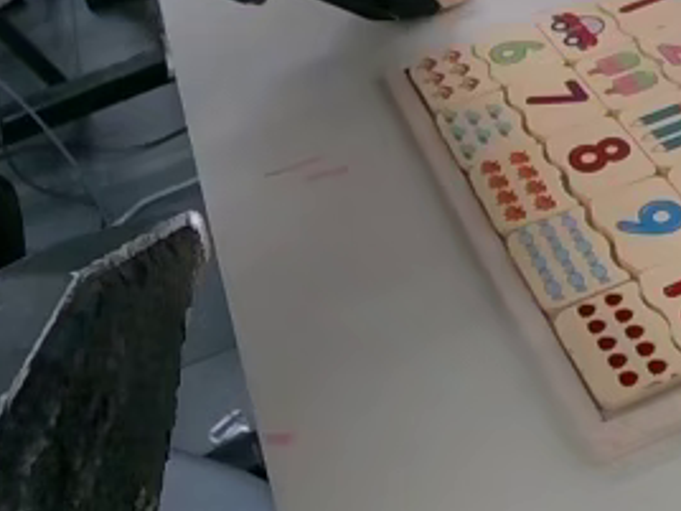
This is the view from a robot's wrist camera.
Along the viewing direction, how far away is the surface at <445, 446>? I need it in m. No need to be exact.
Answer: 0.27 m
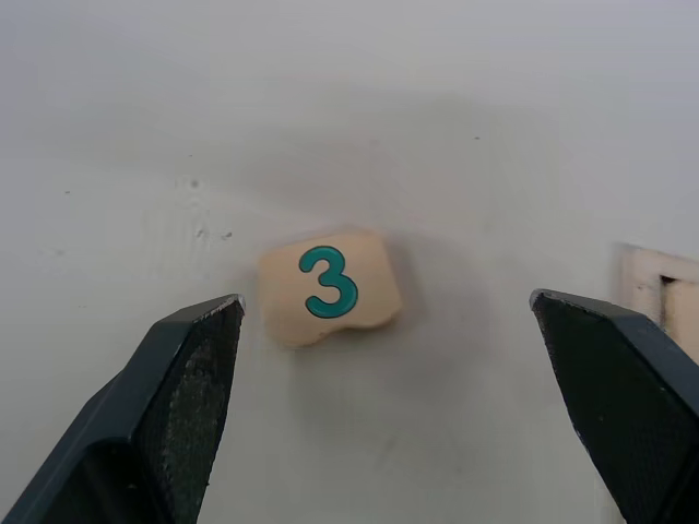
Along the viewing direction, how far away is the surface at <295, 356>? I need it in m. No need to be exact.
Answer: 0.11 m
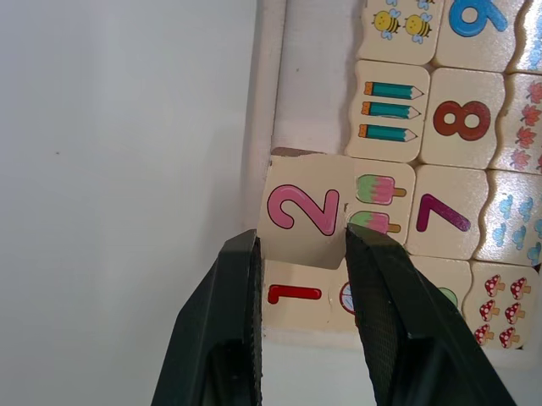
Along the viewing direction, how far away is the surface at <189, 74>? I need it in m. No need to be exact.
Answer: 0.13 m
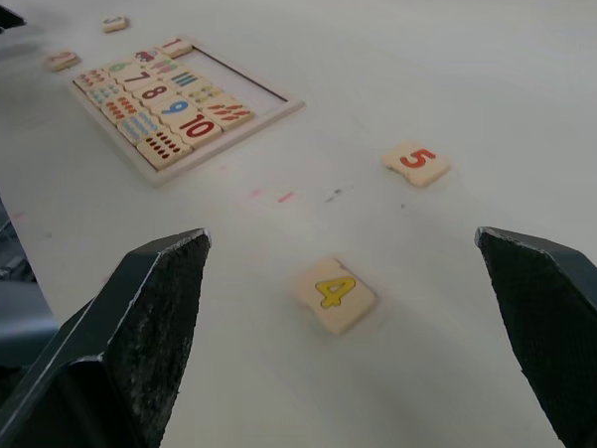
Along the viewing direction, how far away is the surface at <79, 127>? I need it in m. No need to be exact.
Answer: 0.31 m
